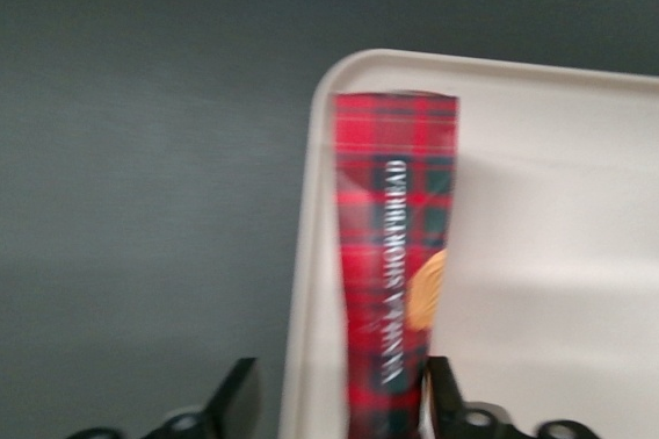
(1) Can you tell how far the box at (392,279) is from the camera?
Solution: ~5.5 inches
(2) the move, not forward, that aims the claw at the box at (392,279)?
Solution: right: 0.7 inches; up: 1.6 inches
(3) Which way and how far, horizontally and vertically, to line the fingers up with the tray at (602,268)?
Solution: right: 5.5 inches; up: 0.6 inches
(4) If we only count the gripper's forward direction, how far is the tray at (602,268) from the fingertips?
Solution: ~3.4 inches
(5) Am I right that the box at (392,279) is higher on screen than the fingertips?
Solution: yes
